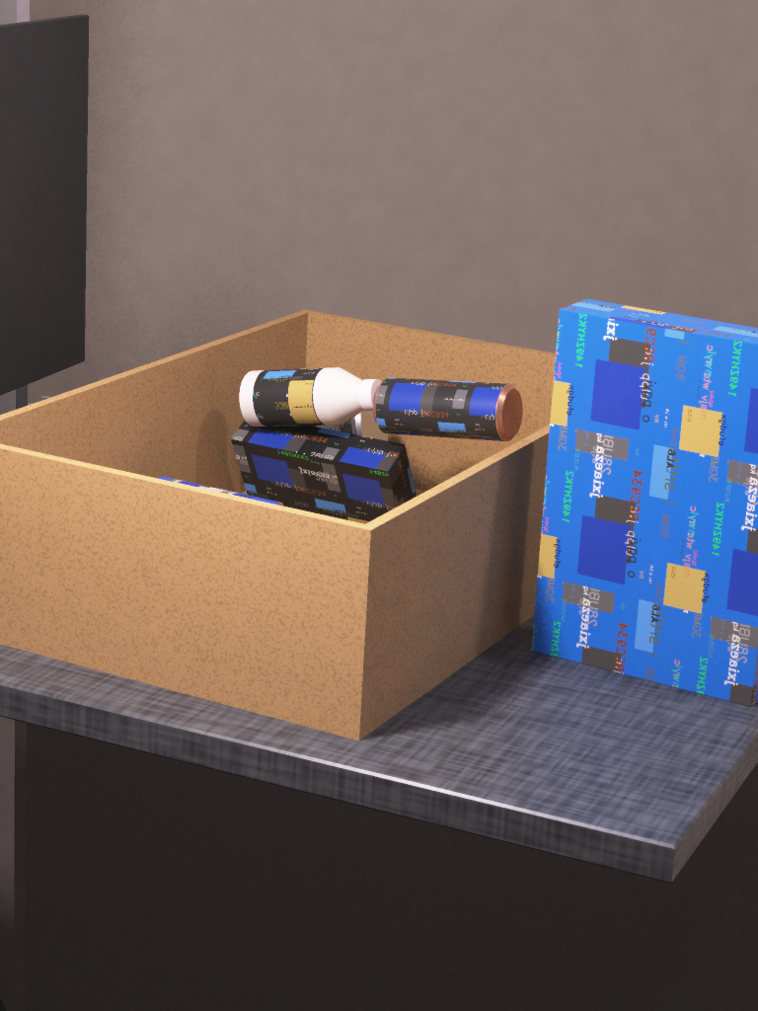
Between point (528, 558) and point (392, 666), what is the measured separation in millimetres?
257

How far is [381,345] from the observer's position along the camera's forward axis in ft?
7.378

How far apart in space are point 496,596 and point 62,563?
0.371 m

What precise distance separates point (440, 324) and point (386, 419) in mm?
2385

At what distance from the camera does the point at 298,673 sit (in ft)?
5.497

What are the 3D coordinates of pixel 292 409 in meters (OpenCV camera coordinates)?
(-0.082, -0.092, 2.069)

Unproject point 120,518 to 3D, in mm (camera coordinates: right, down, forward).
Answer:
(-204, 11, 1719)

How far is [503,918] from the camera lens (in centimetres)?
301.7

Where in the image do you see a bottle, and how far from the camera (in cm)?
[304,397], 206.0 cm

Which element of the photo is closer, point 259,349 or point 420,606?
point 420,606

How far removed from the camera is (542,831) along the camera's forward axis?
5.129 ft

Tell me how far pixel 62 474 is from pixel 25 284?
38.7cm

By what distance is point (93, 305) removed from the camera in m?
4.259

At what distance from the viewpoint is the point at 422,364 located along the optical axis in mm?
2232

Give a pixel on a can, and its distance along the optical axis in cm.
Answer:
(448,409), 200.2 cm

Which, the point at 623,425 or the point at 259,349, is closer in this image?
the point at 623,425

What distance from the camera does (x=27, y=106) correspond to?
201.5cm

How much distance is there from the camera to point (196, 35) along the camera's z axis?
4.133 metres

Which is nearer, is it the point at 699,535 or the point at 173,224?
the point at 699,535
